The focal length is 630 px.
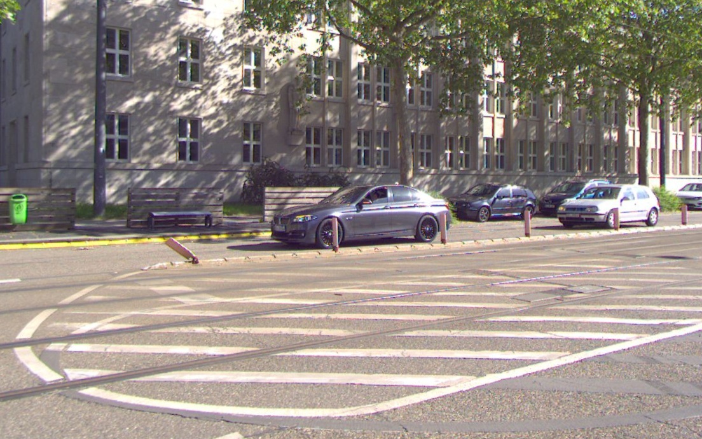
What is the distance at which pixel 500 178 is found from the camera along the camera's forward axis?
40.7 meters

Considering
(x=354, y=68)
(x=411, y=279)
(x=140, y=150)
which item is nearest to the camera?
(x=411, y=279)

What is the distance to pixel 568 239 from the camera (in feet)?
51.2

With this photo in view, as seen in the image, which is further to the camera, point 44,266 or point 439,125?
point 439,125

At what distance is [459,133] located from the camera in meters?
39.1

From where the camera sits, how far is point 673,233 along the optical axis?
55.8 ft

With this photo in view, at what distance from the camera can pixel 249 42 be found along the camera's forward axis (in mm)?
29355

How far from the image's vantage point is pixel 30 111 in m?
25.4

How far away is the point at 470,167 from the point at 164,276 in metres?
31.4

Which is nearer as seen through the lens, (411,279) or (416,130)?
(411,279)

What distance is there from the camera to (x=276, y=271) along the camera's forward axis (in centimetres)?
1020

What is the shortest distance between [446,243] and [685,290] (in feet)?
20.0

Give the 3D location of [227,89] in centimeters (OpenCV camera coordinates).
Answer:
(-579, -589, 2885)

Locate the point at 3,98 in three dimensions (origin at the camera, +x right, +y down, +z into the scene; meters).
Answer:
(-18.21, -6.05, 31.56)

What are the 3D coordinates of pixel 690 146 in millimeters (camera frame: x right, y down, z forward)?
(29848, -6237, 56546)

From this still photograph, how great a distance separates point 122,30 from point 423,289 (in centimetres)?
2327

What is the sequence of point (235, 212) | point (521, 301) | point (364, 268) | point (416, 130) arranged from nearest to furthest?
1. point (521, 301)
2. point (364, 268)
3. point (235, 212)
4. point (416, 130)

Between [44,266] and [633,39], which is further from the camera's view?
[633,39]

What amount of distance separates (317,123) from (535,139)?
1799 cm

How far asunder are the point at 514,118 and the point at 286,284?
35.5 m

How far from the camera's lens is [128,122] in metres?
26.2

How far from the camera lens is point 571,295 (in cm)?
846

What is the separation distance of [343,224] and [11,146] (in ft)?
77.6
